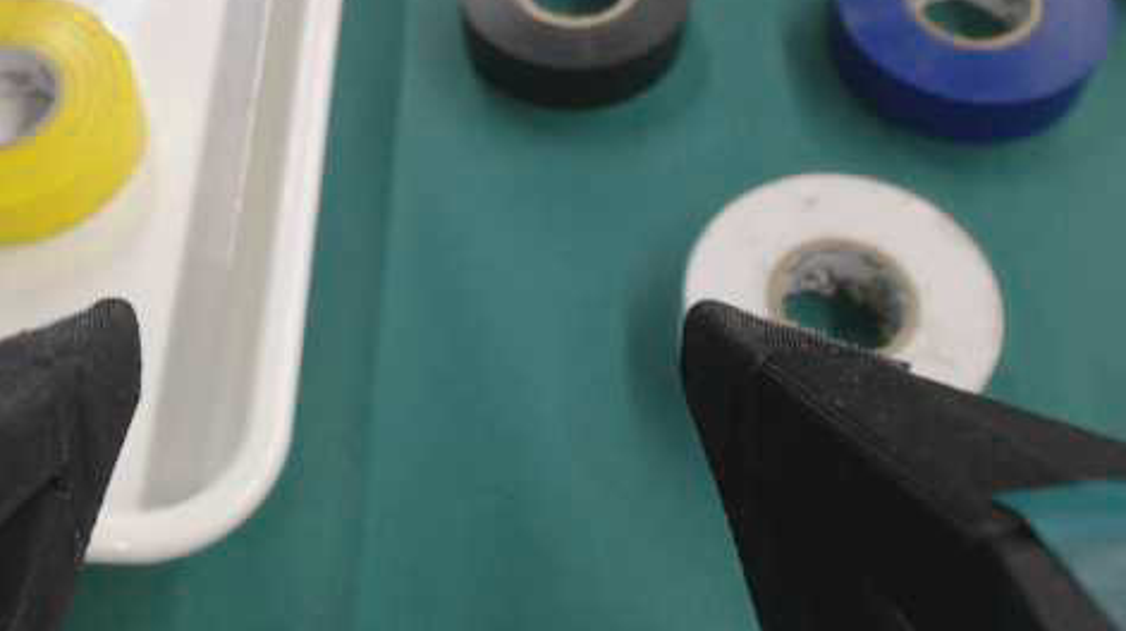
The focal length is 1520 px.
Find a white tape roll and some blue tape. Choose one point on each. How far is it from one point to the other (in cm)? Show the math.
White tape roll: at (857, 252), depth: about 38.3 cm
Blue tape: at (926, 80), depth: about 41.0 cm
Offset in the image plane: about 5.4 cm
Depth offset = 41.0 - 38.3 = 2.7 cm
Total distance = sqrt(offset in the image plane^2 + depth offset^2) = sqrt(5.4^2 + 2.7^2) = 6.0 cm
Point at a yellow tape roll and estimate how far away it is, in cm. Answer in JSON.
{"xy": [1, 115], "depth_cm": 43.3}
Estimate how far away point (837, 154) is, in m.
0.421
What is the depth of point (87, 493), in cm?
15.0
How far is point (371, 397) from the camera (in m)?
0.388
